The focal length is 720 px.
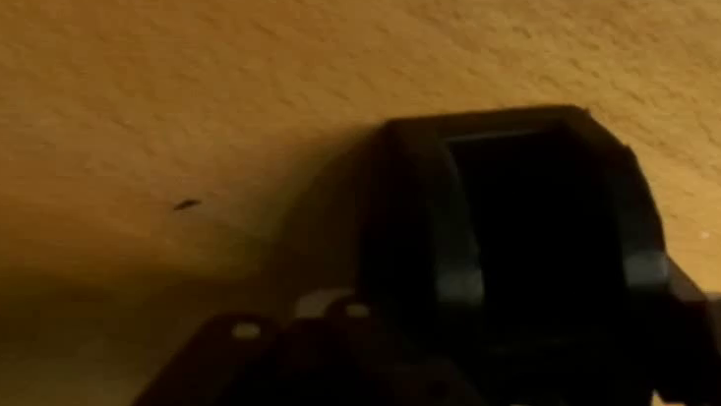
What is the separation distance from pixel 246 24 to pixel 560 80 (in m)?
0.067

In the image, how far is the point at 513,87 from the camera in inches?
5.97

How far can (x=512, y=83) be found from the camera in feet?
0.495

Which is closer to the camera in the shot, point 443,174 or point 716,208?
point 443,174

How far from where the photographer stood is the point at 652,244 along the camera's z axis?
13.0cm

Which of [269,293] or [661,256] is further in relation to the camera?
[269,293]

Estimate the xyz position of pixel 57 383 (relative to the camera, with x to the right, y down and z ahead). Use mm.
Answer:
(-68, 41, 166)

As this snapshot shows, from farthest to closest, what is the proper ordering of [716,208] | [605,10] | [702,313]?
[716,208]
[605,10]
[702,313]

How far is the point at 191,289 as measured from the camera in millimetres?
160

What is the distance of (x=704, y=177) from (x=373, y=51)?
9.0 cm

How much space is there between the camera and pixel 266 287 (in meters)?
0.163

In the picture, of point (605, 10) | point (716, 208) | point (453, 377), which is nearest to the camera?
point (453, 377)

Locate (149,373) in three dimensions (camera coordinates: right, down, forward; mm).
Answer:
(-48, 39, 168)

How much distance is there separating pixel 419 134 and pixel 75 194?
0.069 meters

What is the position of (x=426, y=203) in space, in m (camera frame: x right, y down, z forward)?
(0.012, 0.000, 0.128)

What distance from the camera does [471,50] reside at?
0.477 ft

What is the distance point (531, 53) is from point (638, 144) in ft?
0.122

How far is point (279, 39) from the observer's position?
0.137m

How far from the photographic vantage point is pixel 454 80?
14.8 cm

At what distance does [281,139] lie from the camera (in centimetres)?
14.7

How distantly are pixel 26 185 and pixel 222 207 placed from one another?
1.49 inches

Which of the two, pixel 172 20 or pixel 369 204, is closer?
pixel 172 20

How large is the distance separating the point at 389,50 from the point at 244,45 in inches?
1.11
